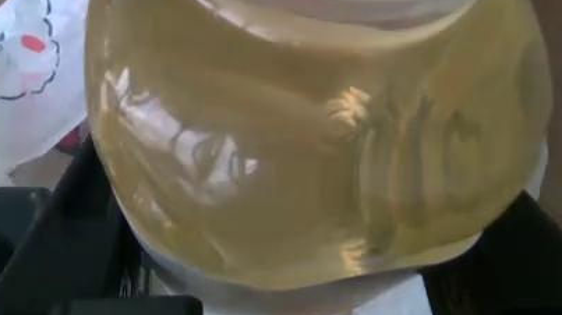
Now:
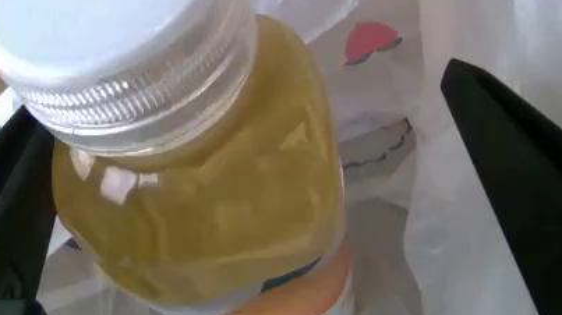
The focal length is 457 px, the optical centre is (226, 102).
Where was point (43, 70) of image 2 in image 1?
moved
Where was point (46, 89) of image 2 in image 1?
moved
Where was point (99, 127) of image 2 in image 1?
moved
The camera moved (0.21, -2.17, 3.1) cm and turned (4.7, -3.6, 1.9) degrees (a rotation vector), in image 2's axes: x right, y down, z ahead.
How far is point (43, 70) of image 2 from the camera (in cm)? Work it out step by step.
In image 1: it moved, so can't triangulate
Estimated depth ≈ 6.2 cm
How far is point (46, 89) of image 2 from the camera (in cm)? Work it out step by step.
In image 1: it moved, so can't triangulate
Estimated depth ≈ 6.3 cm
